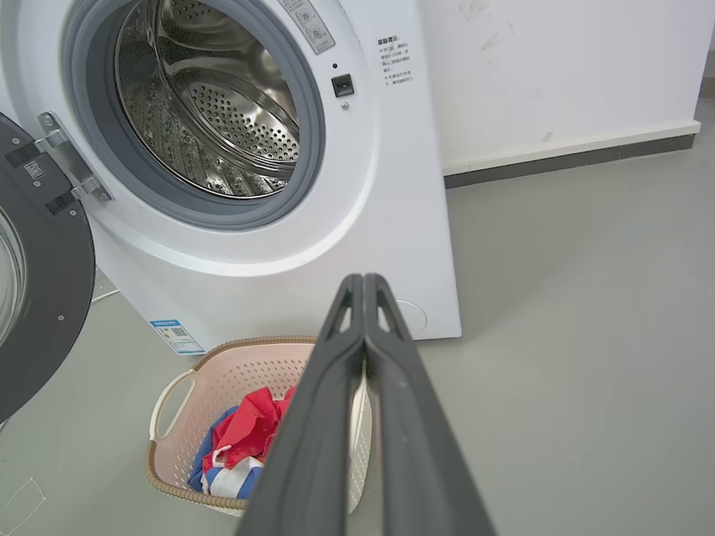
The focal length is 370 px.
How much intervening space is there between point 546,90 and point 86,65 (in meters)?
0.960

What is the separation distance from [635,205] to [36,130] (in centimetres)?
115.3

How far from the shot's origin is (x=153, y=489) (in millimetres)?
618

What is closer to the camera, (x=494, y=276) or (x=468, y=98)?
(x=494, y=276)

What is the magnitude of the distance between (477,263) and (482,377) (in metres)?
0.302

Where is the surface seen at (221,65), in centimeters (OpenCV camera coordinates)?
(-29.0, -43.2, 77.1)

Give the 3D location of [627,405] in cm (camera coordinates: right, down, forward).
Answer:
(39.8, 20.3, 53.5)

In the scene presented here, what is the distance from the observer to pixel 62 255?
1.678ft

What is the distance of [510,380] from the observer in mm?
614

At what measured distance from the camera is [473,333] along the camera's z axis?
70.4 cm

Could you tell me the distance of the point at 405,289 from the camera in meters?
0.598

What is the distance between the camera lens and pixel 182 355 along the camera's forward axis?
808 millimetres

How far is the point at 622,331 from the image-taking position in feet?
2.051

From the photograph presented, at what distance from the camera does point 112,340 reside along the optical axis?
98.0 centimetres

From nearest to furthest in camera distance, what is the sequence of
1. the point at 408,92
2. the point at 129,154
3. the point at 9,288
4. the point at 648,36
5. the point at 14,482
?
the point at 408,92 < the point at 9,288 < the point at 129,154 < the point at 14,482 < the point at 648,36

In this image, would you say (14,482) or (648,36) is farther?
(648,36)

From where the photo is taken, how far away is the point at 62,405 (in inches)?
33.02

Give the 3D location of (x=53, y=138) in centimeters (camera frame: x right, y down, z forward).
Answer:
(-41.9, -17.8, 49.4)

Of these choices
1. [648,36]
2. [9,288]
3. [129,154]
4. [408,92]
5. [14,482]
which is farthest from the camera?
[648,36]

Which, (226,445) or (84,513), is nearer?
(226,445)

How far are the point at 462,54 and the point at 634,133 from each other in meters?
0.512

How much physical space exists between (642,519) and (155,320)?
833 millimetres

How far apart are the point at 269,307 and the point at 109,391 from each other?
489 millimetres
